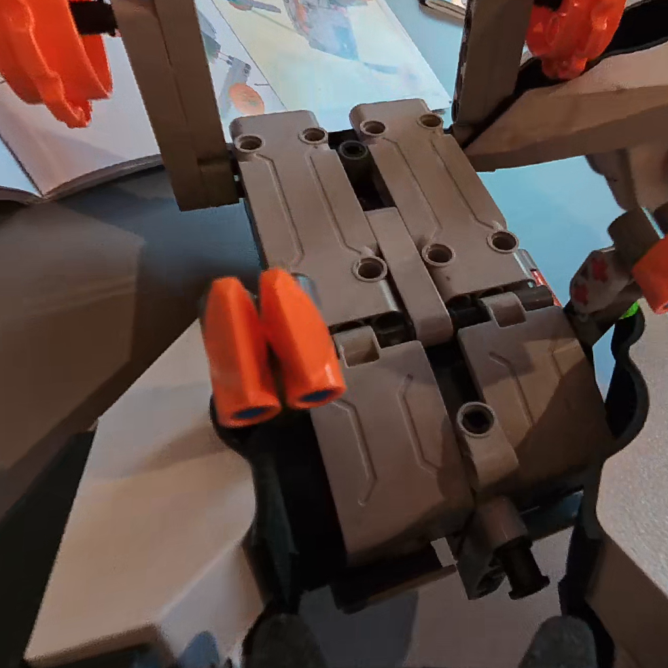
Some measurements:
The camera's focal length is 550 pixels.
**Question:** How far is point (242, 121) from where the picture was taken (centimetres)?
**Answer:** 14.5 cm

**Question:** Point (219, 441) vs point (478, 293), which is nearer the lens?
**Answer:** point (219, 441)

**Question:** depth of point (421, 274)
In centimetres, please.
**Answer:** 11.4 cm

